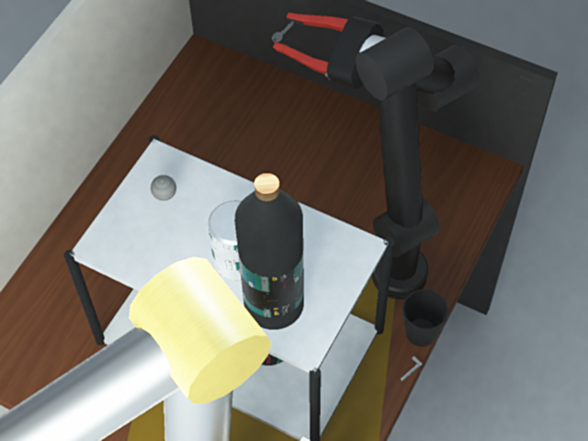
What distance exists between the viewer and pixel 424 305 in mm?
1912

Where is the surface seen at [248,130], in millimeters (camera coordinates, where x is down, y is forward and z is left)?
(-174, 2169, 88)

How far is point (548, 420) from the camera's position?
2.488m

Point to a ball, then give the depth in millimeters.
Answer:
(163, 187), 1700 millimeters

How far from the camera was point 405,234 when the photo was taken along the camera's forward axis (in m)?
1.809

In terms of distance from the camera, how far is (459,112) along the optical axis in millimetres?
2083

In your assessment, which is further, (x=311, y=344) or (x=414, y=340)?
(x=414, y=340)

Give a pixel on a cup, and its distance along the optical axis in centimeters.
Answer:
(424, 316), 193.7 centimeters

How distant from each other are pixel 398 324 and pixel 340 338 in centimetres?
10.6

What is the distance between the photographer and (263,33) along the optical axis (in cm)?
218.5

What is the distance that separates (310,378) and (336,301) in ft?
0.406

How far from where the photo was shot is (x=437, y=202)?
207.5cm

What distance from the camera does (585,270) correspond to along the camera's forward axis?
2687 mm

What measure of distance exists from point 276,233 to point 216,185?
0.361 meters

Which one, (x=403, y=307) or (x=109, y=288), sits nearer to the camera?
(x=403, y=307)

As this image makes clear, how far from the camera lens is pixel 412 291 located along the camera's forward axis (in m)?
1.949

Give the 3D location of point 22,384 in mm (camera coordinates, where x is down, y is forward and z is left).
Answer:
(276, 1894, 457)

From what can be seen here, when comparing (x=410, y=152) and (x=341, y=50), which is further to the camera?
(x=341, y=50)

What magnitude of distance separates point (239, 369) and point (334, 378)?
725 mm
